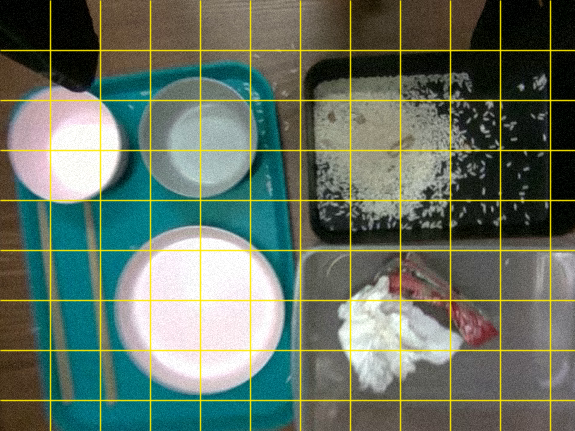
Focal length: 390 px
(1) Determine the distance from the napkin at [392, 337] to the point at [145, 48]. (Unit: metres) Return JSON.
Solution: {"estimate_m": 0.412}
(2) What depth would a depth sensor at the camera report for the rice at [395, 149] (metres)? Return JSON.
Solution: {"estimate_m": 0.421}
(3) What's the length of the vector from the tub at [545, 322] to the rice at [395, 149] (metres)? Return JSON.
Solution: {"estimate_m": 0.247}
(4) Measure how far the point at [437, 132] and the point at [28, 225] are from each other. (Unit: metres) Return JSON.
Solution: {"estimate_m": 0.472}
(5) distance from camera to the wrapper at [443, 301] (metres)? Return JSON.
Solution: {"estimate_m": 0.405}
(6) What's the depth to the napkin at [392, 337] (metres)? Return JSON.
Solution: {"estimate_m": 0.386}
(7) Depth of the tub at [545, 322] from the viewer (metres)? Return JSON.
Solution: {"estimate_m": 0.421}
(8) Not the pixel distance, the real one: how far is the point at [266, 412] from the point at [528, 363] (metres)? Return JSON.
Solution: {"estimate_m": 0.294}
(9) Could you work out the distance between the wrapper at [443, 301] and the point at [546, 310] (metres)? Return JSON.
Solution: {"estimate_m": 0.119}
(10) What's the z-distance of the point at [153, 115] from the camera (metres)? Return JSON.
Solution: {"estimate_m": 0.397}
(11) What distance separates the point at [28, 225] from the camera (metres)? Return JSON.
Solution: {"estimate_m": 0.440}
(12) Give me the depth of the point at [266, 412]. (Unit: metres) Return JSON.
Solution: {"estimate_m": 0.444}
